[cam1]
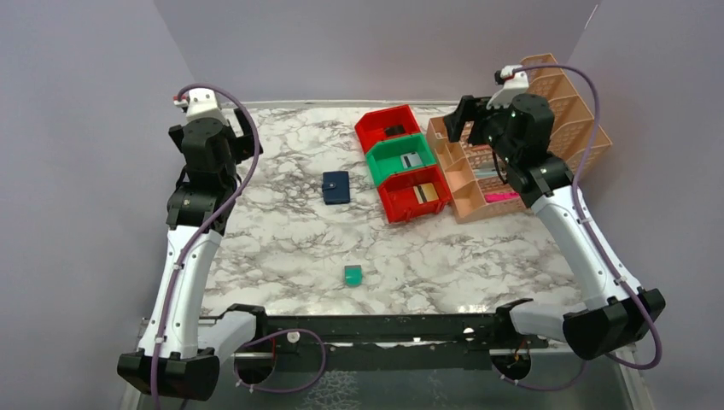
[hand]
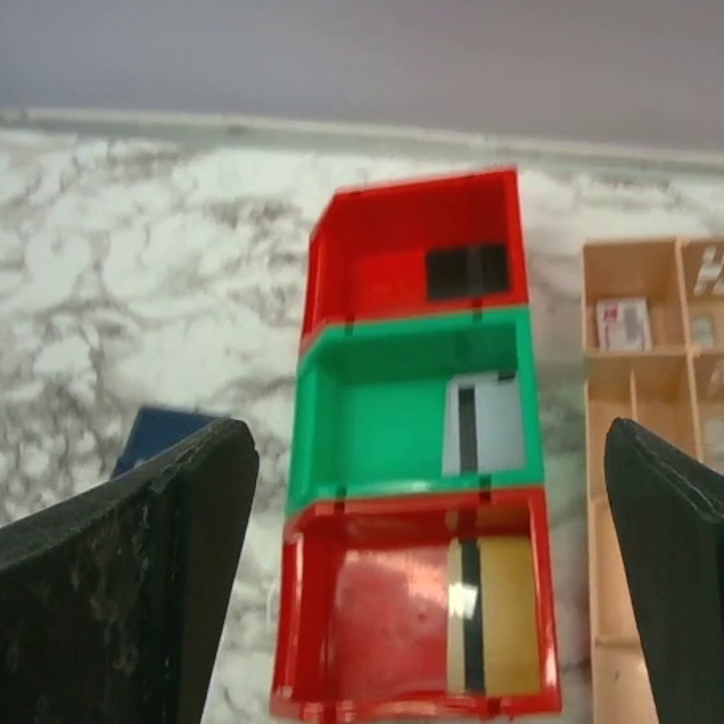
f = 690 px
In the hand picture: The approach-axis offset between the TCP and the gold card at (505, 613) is 6.9 cm.
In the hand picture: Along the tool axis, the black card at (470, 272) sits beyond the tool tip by 32.9 cm.
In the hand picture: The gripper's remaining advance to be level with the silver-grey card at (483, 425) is 19.7 cm.
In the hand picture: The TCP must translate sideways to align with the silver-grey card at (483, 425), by 2.8 cm to the right.
